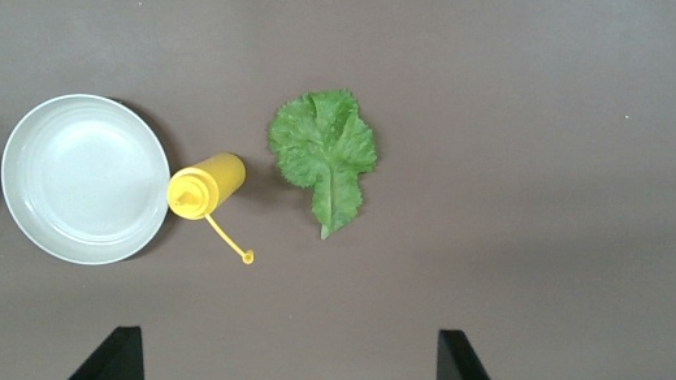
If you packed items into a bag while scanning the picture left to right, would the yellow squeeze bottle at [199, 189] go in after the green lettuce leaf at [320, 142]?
no
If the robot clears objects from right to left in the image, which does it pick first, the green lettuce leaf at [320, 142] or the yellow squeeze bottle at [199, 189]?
the green lettuce leaf
